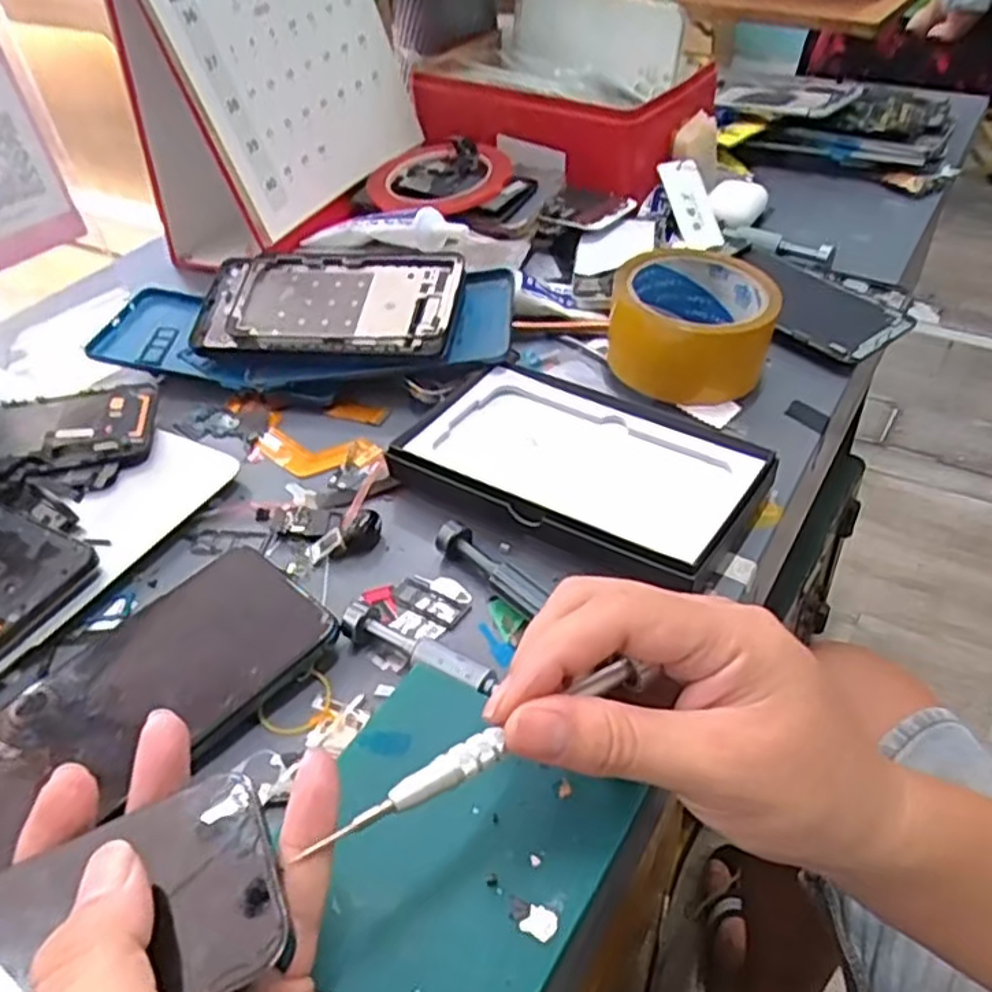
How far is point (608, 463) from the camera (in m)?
0.39
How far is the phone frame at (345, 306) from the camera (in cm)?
48.1
